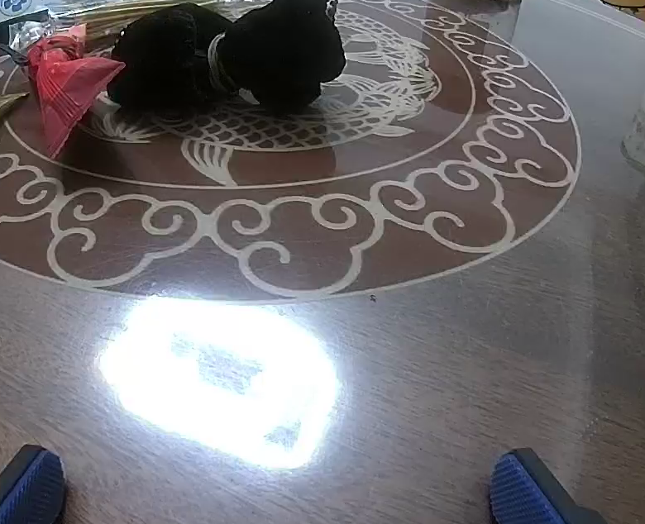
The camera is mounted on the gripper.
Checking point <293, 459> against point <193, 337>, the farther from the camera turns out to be point <193, 337>.
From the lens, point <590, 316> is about 6.0 inches away.
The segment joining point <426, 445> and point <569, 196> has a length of 5.1 inches.
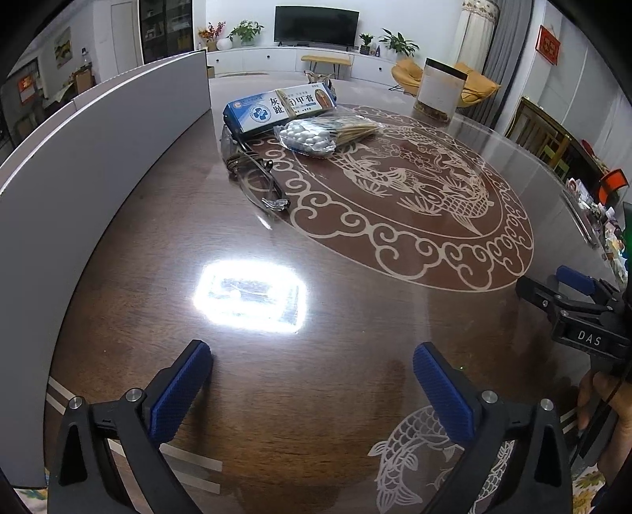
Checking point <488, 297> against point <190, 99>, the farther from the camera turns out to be point <190, 99>.
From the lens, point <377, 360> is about 4.6 inches away.
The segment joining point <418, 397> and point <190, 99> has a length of 14.4 inches.
